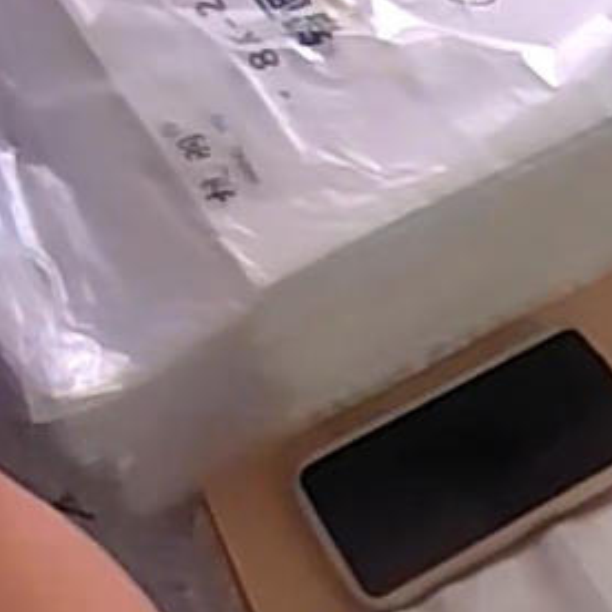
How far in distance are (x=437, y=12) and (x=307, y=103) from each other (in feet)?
0.268

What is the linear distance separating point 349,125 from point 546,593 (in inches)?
8.83

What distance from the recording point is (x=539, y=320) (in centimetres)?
69.3

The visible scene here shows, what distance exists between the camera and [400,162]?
55.7cm

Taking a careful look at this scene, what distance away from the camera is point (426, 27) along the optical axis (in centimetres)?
60.0

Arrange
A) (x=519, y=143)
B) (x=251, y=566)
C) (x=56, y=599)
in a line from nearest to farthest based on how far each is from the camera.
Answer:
(x=56, y=599)
(x=519, y=143)
(x=251, y=566)

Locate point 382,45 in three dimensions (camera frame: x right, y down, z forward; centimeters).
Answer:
(3.4, -11.5, 59.4)

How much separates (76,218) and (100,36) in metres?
0.089

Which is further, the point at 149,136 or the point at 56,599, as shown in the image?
the point at 149,136

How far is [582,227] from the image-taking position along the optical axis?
0.648 m

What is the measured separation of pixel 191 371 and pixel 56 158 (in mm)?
106

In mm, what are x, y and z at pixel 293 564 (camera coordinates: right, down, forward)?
(-5, 117, 630)

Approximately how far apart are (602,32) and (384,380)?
0.194 m

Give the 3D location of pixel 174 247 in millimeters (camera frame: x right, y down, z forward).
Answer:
(-52, -24, 552)

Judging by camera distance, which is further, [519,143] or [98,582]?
[519,143]

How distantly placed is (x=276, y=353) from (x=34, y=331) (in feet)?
0.360

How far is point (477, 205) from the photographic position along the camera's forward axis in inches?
22.22

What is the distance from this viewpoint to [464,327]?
0.664 meters

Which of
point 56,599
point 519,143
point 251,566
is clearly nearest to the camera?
point 56,599

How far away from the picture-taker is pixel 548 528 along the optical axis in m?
0.627

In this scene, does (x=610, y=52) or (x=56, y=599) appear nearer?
(x=56, y=599)

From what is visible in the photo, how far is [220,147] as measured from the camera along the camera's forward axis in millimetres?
559

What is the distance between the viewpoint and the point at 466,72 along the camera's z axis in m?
0.586
